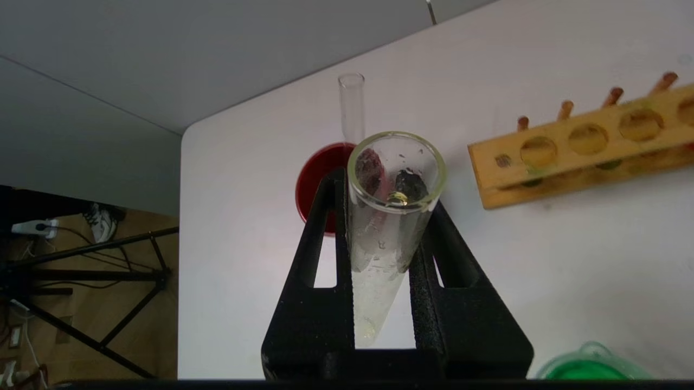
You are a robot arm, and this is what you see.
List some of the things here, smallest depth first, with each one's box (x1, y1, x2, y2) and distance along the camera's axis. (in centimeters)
- wooden test tube rack: [468, 73, 694, 209], 21.9 cm
- green beaker: [537, 341, 651, 380], 26.6 cm
- red cup: [295, 142, 355, 236], 31.8 cm
- white sneaker: [83, 203, 117, 243], 170.9 cm
- white power strip: [11, 219, 59, 239], 190.0 cm

